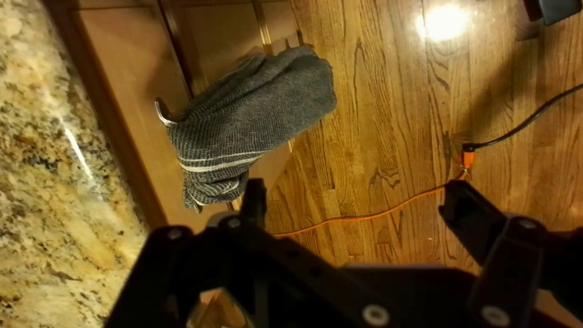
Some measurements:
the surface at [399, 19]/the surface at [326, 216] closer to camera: the surface at [399, 19]
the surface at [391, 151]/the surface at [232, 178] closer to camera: the surface at [232, 178]
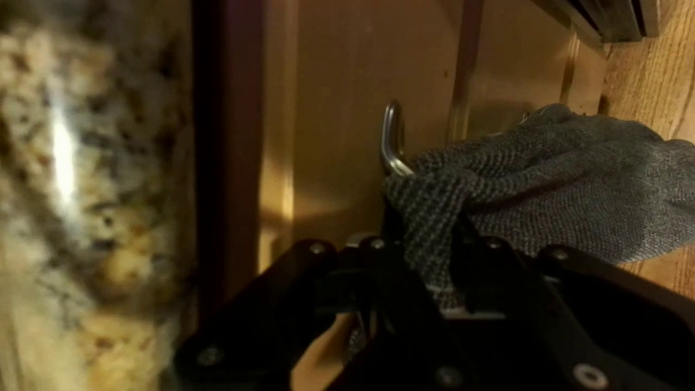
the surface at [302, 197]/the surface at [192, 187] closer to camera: the surface at [192, 187]
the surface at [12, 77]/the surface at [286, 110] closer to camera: the surface at [12, 77]
